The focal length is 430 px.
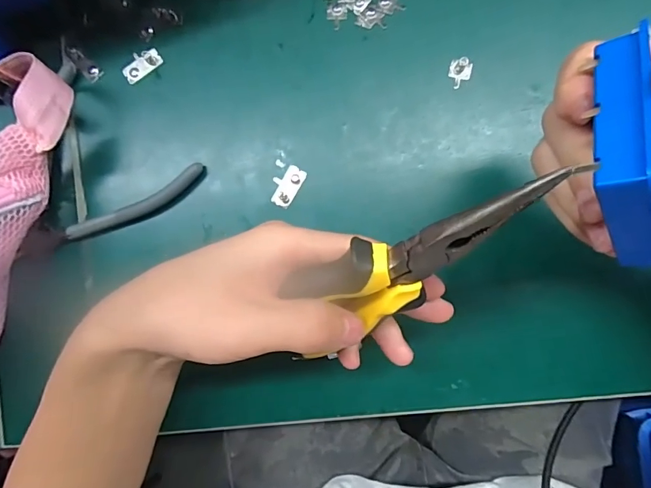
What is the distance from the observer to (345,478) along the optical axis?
0.39m

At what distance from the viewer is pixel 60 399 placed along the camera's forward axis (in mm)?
231

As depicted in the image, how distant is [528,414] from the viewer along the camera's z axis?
0.38 m

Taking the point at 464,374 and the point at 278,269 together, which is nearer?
the point at 278,269

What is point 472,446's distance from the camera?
0.42 m

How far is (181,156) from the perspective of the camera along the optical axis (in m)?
0.30

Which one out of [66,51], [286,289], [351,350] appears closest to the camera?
[286,289]

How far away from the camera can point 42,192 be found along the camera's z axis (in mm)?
281

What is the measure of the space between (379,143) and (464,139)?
5.7 cm

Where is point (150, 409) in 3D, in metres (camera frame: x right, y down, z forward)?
(-0.099, 0.094, 0.244)

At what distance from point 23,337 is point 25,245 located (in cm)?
7.0

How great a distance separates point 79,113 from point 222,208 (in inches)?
5.06

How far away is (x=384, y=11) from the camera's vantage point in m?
0.30

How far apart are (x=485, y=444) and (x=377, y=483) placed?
0.11m

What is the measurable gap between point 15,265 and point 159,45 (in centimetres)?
18.5

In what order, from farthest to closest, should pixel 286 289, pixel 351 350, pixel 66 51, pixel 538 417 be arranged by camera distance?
1. pixel 538 417
2. pixel 66 51
3. pixel 351 350
4. pixel 286 289

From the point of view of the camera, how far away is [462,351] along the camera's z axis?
292mm

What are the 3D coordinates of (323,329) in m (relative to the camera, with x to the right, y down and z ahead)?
(-0.001, 0.035, 0.177)

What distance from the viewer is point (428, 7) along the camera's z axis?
29.6 cm

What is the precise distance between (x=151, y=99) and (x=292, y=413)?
0.25 meters

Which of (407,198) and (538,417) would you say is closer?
(407,198)

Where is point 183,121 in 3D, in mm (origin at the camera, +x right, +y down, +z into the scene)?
(-101, -87, 306)

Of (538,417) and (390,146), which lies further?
(538,417)
